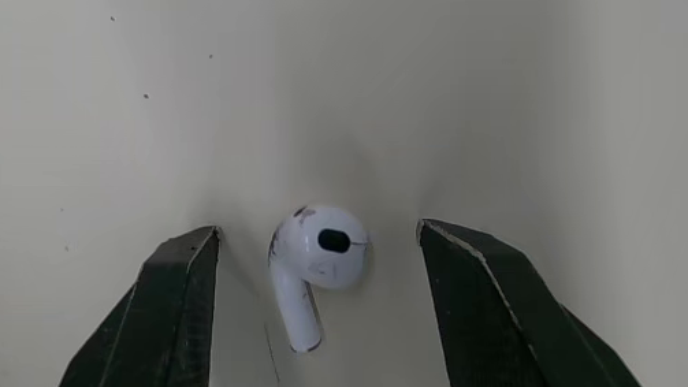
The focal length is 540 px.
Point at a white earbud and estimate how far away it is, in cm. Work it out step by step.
Pixel: (319, 246)
Edge pixels: (281, 313), (343, 210)
Size in pixels = sqrt((343 - 281)^2 + (313 - 210)^2) = 120 px
True size ≈ 2.3 cm
Distance from the camera = focal length * true size / size in pixels = 540 * 2.3 / 120 = 10.3 cm
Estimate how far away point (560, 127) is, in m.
0.099
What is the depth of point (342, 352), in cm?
10.6
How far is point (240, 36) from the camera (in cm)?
9.4
